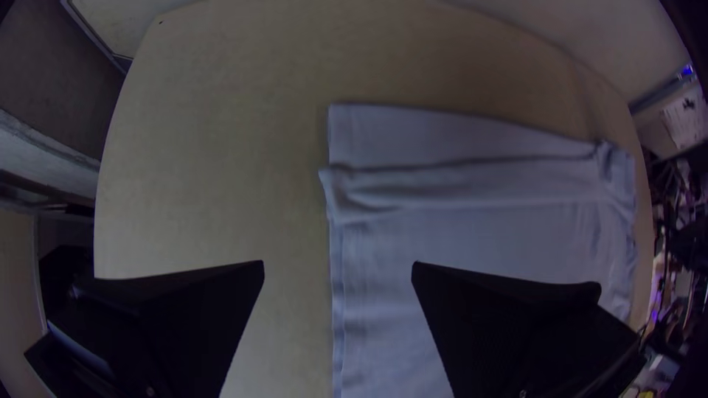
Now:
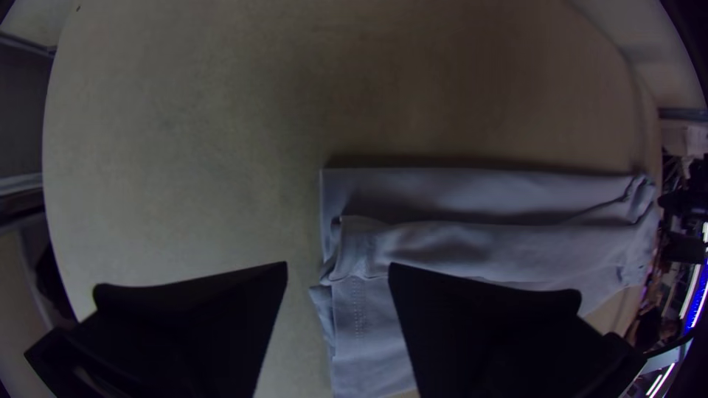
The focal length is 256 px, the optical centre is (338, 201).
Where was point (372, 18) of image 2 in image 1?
[355, 43]
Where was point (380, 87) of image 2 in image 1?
[360, 74]
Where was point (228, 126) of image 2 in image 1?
[274, 89]
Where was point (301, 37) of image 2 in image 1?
[317, 52]
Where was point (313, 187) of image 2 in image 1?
[323, 120]
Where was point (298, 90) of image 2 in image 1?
[315, 74]
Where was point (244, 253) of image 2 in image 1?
[274, 159]
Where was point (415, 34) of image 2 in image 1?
[380, 50]
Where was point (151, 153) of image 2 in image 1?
[221, 103]
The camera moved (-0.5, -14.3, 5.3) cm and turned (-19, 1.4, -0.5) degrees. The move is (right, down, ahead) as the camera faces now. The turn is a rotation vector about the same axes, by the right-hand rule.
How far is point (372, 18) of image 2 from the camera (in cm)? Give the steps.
Same point in image 1: (355, 43)
Lens distortion: too large to triangulate
Estimated depth ~ 13.2 cm
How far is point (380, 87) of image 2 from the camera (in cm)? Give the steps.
Same point in image 1: (360, 74)
Lens distortion: too large to triangulate
Estimated depth ~ 14.0 cm
